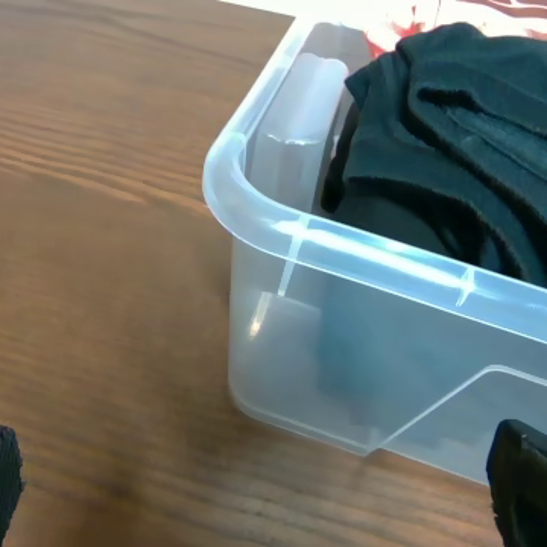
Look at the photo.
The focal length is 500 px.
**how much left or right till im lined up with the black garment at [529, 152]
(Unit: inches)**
3.8 in right, roughly.

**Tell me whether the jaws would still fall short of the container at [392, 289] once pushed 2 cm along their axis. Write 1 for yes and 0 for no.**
1

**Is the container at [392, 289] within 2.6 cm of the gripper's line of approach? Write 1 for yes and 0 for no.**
0

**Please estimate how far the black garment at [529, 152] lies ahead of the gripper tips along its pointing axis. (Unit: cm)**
Close to 9.4 cm.

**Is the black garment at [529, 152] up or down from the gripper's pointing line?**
Move the gripper up.

